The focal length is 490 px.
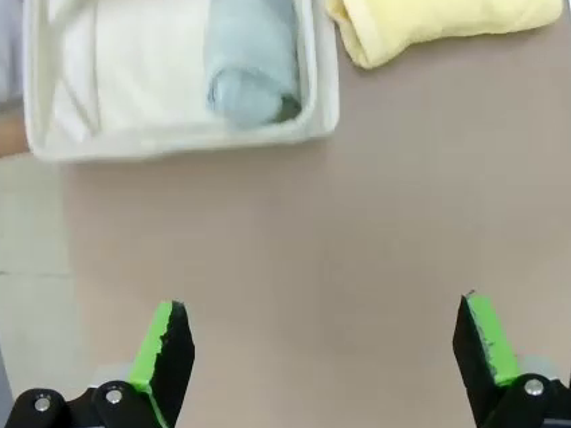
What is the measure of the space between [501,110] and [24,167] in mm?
1576

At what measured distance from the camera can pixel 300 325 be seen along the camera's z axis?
1.725ft

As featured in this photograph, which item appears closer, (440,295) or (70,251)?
(440,295)

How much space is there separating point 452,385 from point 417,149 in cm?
27.0

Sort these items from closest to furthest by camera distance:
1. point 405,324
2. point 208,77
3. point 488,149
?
point 208,77 → point 488,149 → point 405,324

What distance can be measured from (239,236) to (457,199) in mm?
233

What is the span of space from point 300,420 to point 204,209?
0.887 feet

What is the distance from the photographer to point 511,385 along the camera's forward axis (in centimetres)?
9.7

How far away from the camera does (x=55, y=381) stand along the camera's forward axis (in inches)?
64.22

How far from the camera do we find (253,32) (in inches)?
13.63

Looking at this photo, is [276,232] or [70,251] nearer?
[276,232]

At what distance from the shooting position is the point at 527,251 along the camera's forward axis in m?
0.48

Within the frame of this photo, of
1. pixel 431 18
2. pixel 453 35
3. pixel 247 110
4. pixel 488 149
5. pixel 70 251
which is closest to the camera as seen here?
pixel 247 110

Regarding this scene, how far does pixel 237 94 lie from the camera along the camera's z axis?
1.009ft

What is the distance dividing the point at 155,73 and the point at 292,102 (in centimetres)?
20.3

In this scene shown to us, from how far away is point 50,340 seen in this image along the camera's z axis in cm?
160.8

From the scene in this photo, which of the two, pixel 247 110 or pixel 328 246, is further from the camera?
pixel 328 246

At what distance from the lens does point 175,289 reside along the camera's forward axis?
544 mm

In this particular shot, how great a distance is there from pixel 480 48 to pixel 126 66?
38.5cm

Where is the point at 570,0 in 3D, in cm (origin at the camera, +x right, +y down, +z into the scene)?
(39.9, -29.5, 55.3)

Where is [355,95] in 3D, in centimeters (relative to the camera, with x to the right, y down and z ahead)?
(7.1, -12.0, 48.2)

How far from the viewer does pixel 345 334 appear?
1.702 ft

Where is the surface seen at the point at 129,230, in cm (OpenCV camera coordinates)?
(-18.0, 2.0, 54.3)
